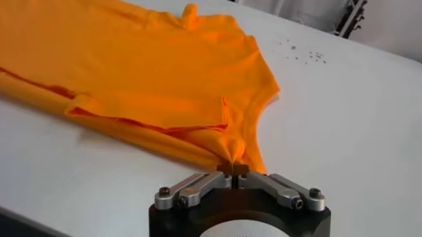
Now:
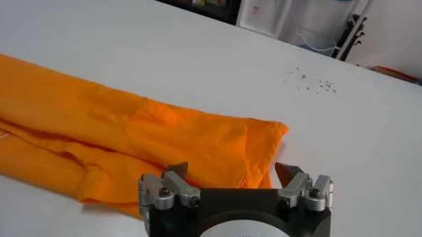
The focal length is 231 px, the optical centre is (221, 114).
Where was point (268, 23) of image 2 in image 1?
[266, 5]
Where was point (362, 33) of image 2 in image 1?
[362, 17]
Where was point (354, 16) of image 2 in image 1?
[354, 0]
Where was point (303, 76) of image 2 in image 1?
[293, 47]
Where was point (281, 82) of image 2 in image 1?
[269, 52]
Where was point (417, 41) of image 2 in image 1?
[418, 26]
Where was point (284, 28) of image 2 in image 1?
[284, 10]
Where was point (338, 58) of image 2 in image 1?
hidden
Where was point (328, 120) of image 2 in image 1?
[315, 87]
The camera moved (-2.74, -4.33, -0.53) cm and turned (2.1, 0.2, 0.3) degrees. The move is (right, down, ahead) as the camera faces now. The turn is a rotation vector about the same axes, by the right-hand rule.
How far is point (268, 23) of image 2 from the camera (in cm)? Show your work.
Match in image 1: (266, 5)
Lens distortion: small
With the camera's turn undone = (266, 5) rotated by (-2.1, -0.2, -0.3) degrees = (264, 15)
Parallax in y = 15 − 23 = -8 px, too small to triangulate
Depth by eye ≈ 148.3 cm
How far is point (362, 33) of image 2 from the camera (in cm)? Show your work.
Match in image 1: (362, 17)
Lens distortion: small
With the camera's turn undone = (362, 17) rotated by (-2.1, -0.2, -0.3) degrees = (358, 26)
Parallax in y = 26 − 33 = -7 px, too small to triangulate
Depth by eye ≈ 152.2 cm
